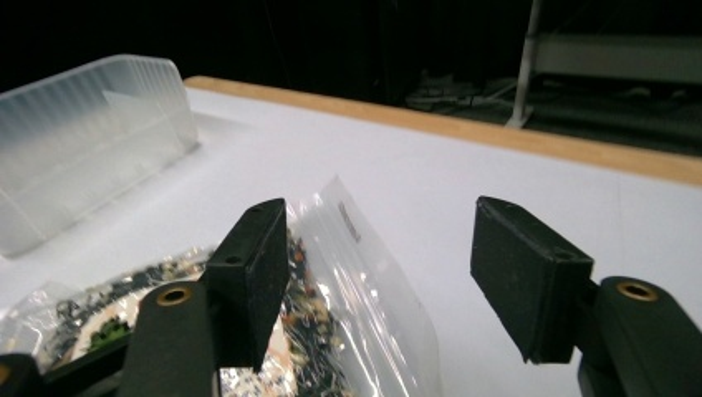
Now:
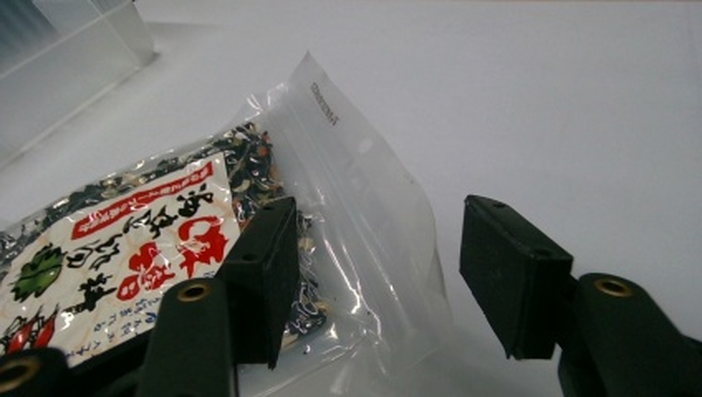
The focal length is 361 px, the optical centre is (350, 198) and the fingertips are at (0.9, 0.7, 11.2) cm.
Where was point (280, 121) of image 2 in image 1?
[311, 229]
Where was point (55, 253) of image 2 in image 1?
[123, 326]
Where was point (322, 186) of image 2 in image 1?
[346, 291]
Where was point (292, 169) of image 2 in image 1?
[322, 274]
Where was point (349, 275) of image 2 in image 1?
[369, 371]
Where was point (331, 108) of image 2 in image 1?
[355, 227]
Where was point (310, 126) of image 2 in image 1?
[337, 238]
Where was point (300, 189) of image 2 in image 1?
[329, 293]
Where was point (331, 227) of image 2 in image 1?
[356, 329]
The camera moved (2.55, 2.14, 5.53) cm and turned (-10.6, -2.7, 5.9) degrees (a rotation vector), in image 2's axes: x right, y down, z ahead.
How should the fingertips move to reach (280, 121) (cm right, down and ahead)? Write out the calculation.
Same point in image 1: (311, 229)
Lens distortion: small
Corrected for the turn = (311, 229) rotated by (10.6, 2.7, -5.9) degrees = (328, 165)
Parallax in x = 328 - 280 = 48 px
Pixels from centre = 328 - 350 = -22 px
Depth = (focal length · move right - pixels from centre · move ahead) / parallax = (361 · 2.55 - (-22) · 5.53) / 48 = (920.55 - (-121.66)) / 48 = 1042.21 / 48 = 21.7 cm
Right of the camera = (x - centre x) · depth / focal length = (280 - 350) · 21.7 / 361 = -4.2 cm
Down from the camera = (y - centre y) · depth / focal length = (121 - 198) · 21.7 / 361 = -4.6 cm
From the fingertips = (right, down, depth) - fingertips = (-4.2, -4.6, 21.7) - (0.9, 0.7, 11.2) = (-5.1, -5.3, 10.5) cm
Would closing now pinch that exact spot? no
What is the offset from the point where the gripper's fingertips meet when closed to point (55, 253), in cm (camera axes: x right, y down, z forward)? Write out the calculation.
Same point in image 1: (123, 326)
Lens distortion: small
Corrected for the turn = (123, 326) rotated by (10.6, 2.7, -5.9) degrees = (166, 272)
Parallax in x = 166 - 55 = 111 px
Pixels from centre = 166 - 350 = -184 px
Depth = (focal length · move right - pixels from centre · move ahead) / parallax = (361 · 2.55 - (-184) · 5.53) / 111 = (920.55 - (-1017.52)) / 111 = 1938.07 / 111 = 17.5 cm
Right of the camera ≈ -14.5 cm
Down from the camera ≈ 2.7 cm
From the fingertips = (right, down, depth) - fingertips = (-14.5, 2.7, 17.5) - (0.9, 0.7, 11.2) = (-15.4, 2.0, 6.3) cm
Would closing now pinch that exact spot? no
